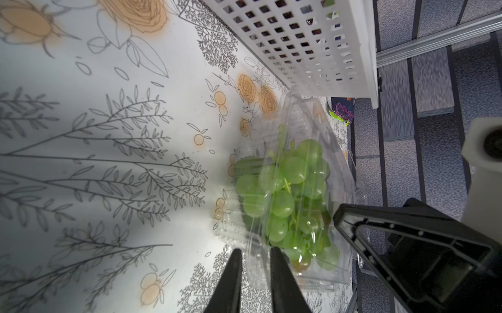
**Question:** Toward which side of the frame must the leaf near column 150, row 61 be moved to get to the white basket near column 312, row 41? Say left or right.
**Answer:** right

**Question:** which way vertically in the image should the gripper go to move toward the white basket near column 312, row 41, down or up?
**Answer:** up

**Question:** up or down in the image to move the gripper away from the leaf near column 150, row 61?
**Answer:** down

